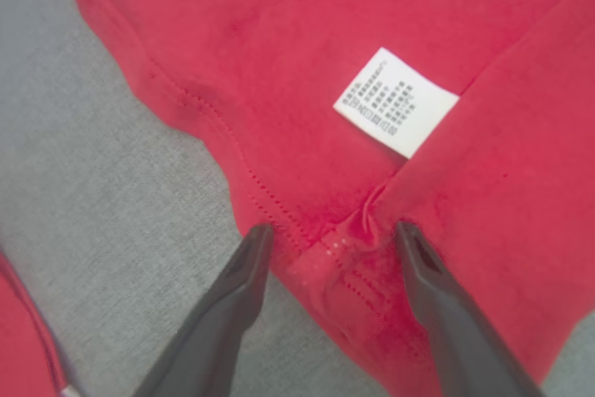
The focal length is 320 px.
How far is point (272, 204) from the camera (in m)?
0.113
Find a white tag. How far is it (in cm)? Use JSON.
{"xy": [392, 102], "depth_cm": 11.3}
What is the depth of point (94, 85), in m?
0.131
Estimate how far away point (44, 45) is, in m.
0.141
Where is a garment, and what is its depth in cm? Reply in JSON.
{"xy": [587, 143], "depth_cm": 11.0}
